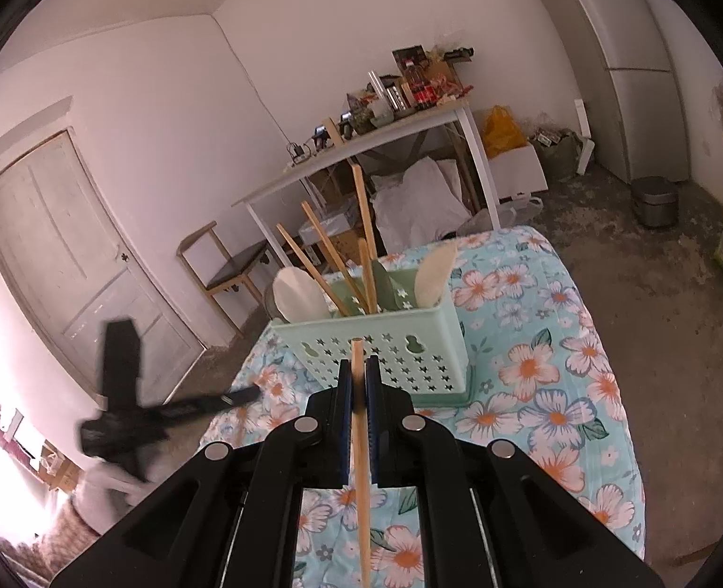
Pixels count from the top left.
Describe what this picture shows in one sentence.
A black gripper holds a thin wooden stick in front of a pale green container of utensils on a table with a flowery cloth, with a cluttered table, a chair and a door in the room behind.
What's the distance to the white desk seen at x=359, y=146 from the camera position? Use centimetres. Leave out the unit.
100.2
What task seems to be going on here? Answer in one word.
Tidying
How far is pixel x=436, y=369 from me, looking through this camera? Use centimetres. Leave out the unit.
26.1
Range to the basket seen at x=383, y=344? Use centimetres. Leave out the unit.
25.9
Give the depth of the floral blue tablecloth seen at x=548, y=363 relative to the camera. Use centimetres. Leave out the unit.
25.5
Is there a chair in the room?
Yes, near the back wall.
